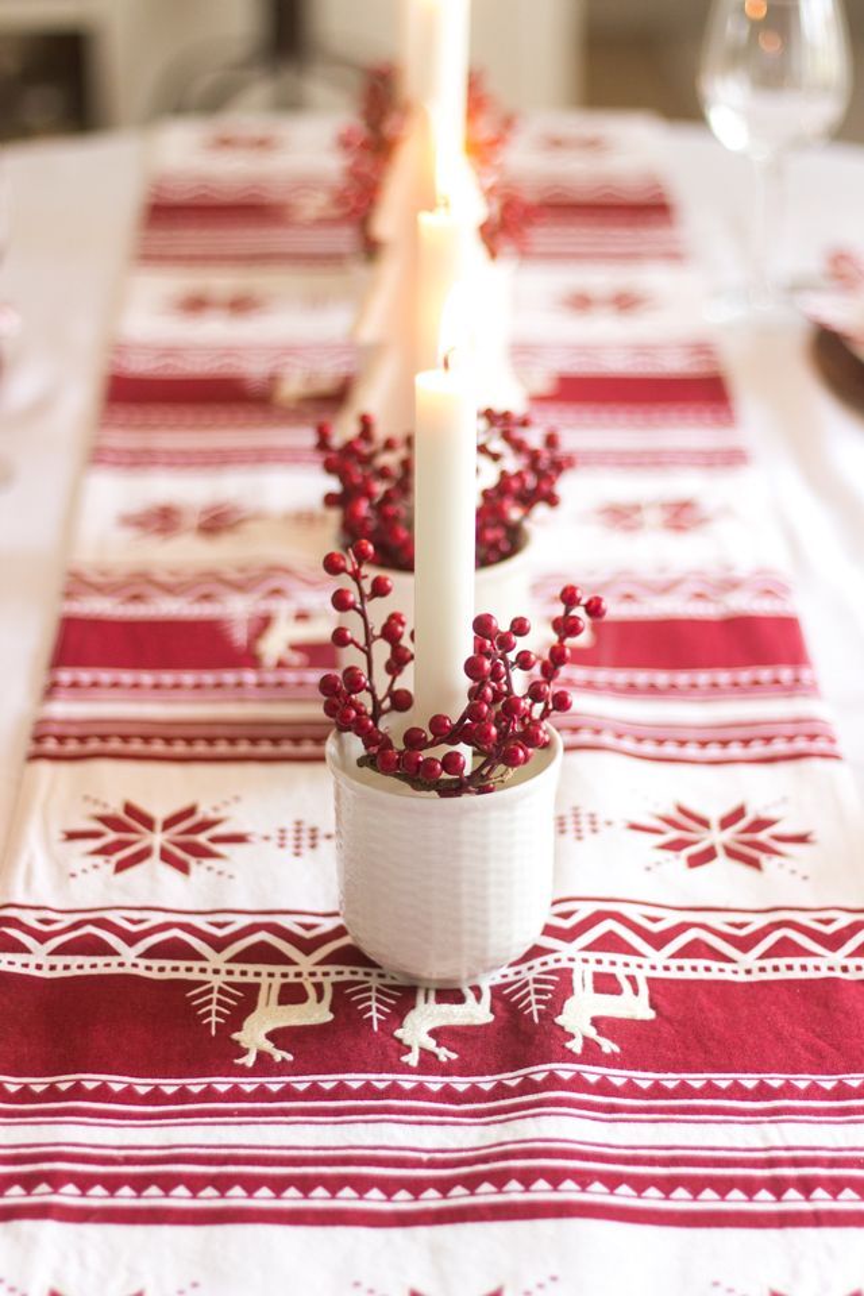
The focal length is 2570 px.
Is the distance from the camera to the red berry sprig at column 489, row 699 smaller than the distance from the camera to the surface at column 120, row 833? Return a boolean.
True

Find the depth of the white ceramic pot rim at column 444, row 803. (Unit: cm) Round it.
About 88 centimeters.

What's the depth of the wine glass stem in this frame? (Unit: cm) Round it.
About 167 centimeters.

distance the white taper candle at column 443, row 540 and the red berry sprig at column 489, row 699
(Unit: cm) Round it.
About 6 centimeters.

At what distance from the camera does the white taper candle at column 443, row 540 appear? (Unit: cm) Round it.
About 88 centimeters.

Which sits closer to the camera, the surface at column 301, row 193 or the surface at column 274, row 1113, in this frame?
The surface at column 274, row 1113.

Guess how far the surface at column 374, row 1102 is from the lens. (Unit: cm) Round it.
About 87 centimeters.

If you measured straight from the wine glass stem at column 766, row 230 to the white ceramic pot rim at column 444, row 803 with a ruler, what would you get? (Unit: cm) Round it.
About 88 centimeters.

